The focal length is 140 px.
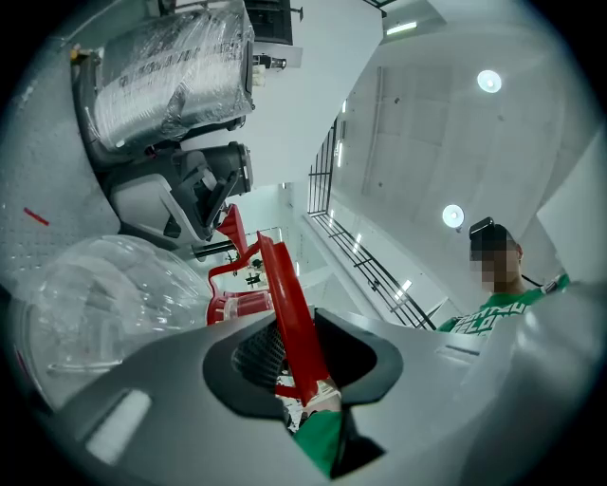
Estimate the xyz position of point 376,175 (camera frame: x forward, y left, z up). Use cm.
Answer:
(530.9, -300.7, 270.6)

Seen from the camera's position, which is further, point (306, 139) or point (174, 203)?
point (306, 139)

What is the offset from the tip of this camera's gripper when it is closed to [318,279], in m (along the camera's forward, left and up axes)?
(2.880, -0.302, -0.789)

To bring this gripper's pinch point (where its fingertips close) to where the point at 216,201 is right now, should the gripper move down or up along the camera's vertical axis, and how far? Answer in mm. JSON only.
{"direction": "up", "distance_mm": 266}

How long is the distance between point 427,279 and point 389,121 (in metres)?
5.989

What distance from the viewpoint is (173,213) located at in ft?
1.969

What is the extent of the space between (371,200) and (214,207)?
21.096 feet

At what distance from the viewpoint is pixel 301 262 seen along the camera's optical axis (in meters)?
5.878

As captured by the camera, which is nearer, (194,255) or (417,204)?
(194,255)

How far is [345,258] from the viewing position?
330.3cm

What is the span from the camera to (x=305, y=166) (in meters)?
2.365

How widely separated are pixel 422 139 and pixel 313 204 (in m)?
4.350

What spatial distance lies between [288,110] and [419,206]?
4797 mm

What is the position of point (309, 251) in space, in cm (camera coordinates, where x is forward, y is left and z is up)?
(468.5, -19.6, -36.0)

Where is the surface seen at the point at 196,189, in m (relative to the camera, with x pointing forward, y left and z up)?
(0.743, 0.661, 0.315)

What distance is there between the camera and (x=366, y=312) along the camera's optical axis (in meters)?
2.363

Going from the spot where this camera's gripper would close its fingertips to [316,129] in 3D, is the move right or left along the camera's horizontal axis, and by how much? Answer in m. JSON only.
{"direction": "right", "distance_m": 0.197}

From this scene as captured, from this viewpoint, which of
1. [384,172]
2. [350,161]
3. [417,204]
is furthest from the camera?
[350,161]

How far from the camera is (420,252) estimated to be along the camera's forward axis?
3628mm

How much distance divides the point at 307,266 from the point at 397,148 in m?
5.509

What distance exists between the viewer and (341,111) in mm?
5046

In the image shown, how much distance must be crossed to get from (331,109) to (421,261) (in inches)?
169.81

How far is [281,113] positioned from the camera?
64.96 inches

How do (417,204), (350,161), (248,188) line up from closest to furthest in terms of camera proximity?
(248,188), (417,204), (350,161)

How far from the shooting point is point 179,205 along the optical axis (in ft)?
1.958

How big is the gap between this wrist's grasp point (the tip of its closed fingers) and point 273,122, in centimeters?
239.5

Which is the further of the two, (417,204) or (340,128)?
(340,128)
